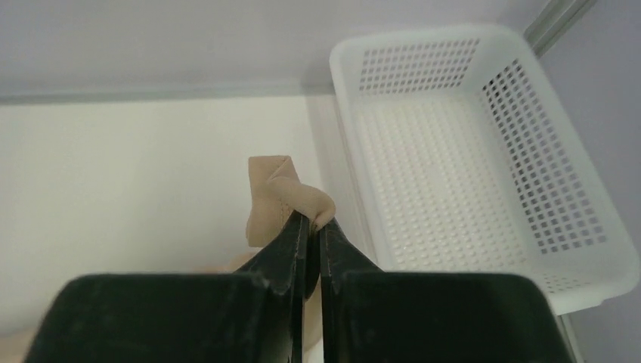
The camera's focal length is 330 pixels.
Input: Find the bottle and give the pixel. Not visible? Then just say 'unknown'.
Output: unknown
